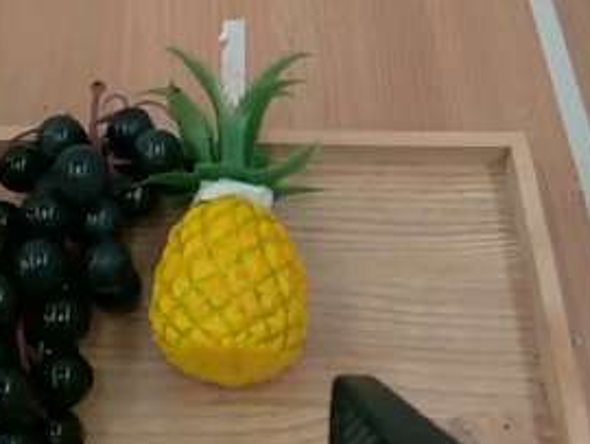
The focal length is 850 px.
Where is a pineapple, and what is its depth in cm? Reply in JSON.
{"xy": [230, 320], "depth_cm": 28.6}
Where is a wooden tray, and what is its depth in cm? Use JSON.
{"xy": [425, 239], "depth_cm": 36.3}
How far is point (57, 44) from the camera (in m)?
0.452
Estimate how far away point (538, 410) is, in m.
0.318
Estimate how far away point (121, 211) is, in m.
0.339
